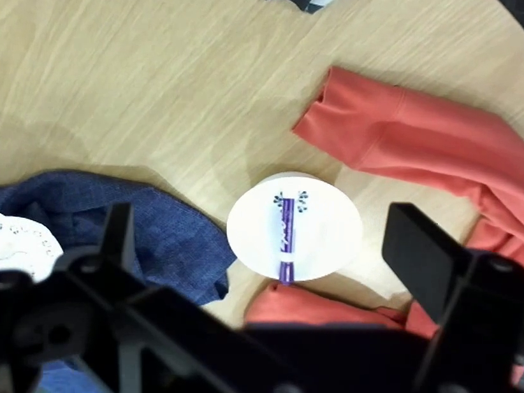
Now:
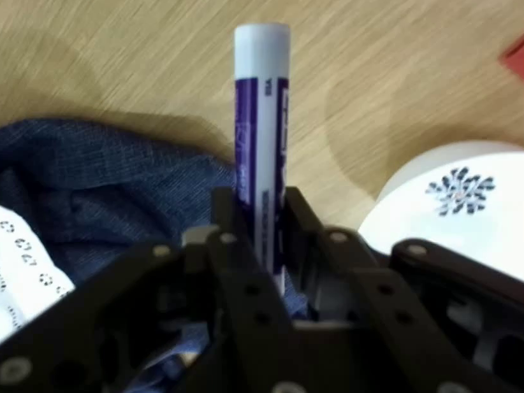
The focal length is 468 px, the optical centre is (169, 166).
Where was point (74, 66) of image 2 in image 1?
[72, 141]
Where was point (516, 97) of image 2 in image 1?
[304, 149]
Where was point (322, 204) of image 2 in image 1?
[219, 212]
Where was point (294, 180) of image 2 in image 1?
[202, 199]
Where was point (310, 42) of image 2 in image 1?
[197, 125]
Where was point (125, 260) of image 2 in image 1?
on the gripper
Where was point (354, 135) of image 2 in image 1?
[229, 172]
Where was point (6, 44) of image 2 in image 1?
[32, 130]
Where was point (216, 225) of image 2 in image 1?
on the gripper
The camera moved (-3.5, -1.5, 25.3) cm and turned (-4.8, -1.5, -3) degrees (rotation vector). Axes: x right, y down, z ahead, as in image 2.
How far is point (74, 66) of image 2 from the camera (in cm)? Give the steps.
Match in image 1: (72, 141)
Lens distortion: small
Corrected for the turn = (72, 141) rotated by (4.8, 1.5, 3) degrees = (86, 97)
Disparity in y = 97 - 66 = 31 px
Pixels from centre = 97 - 166 = -69 px
Depth = (focal length * move down - pixels from centre * move ahead) / disparity = (468 * (-1.5) - (-69) * 25.3) / 31 = (-702 - (-1745.7)) / 31 = 1043.7 / 31 = 33.7 cm
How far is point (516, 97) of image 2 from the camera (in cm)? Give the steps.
Match in image 1: (304, 149)
Lens distortion: small
Corrected for the turn = (304, 149) rotated by (4.8, 1.5, 3) degrees = (320, 117)
Disparity in x = 320 - 516 = -196 px
Pixels from centre = 320 - 169 = 151 px
Depth = (focal length * move right - pixels from centre * move ahead) / disparity = (468 * (-3.5) - 151 * 25.3) / (-196) = (-1638 - 3820.3) / (-196) = -5458.3 / (-196) = 27.8 cm
